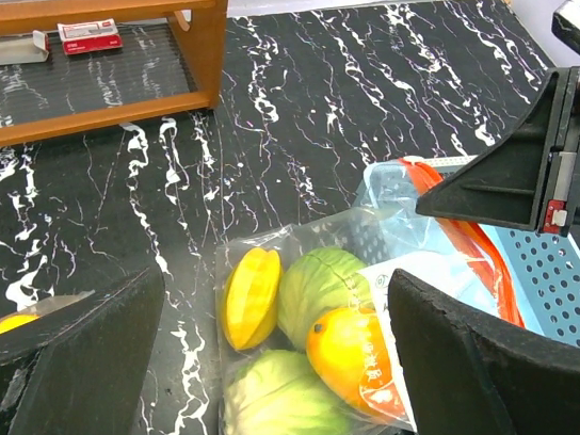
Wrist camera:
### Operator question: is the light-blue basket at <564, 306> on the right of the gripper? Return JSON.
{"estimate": true}

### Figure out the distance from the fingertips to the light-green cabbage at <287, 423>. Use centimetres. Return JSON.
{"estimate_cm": 18.9}

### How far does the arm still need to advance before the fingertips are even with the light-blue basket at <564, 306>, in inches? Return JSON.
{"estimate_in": 5.2}

